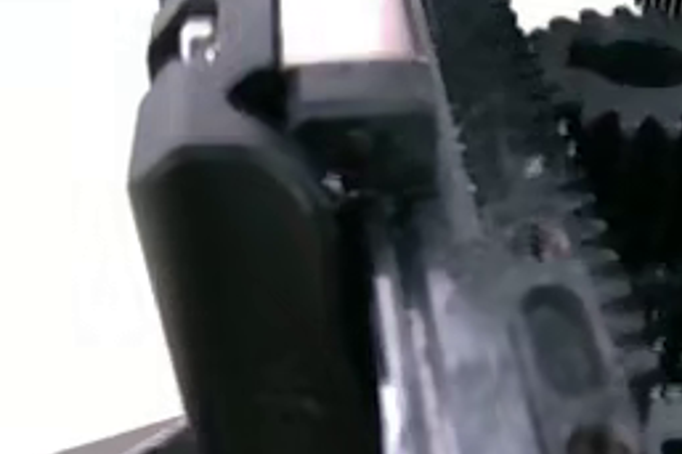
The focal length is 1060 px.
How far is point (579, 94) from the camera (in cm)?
7.2
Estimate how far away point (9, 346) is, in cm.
13.8
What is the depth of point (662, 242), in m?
0.075
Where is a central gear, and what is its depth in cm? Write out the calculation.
Position in the image: (664, 104)
Opposite edges: (651, 15), (668, 261)
Apparent size = √((668 − 651)² + (261 − 15)²) = 247 px
True size ≈ 1.8 cm
Depth = focal length × true size / apparent size = 1060 × 1.8 / 247 = 7.7 cm
